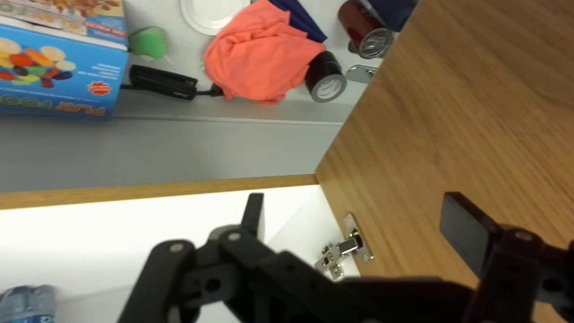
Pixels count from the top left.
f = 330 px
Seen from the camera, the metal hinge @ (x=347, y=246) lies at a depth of 39 cm.
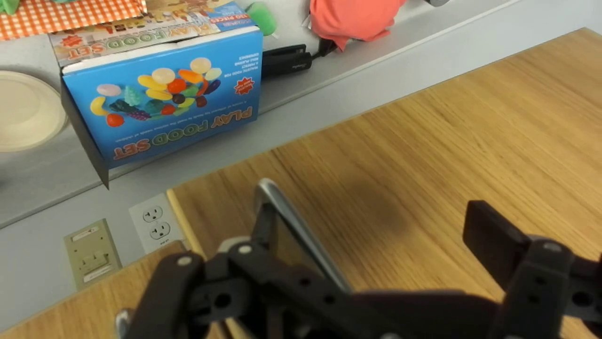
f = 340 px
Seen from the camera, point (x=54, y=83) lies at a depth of 57 cm.
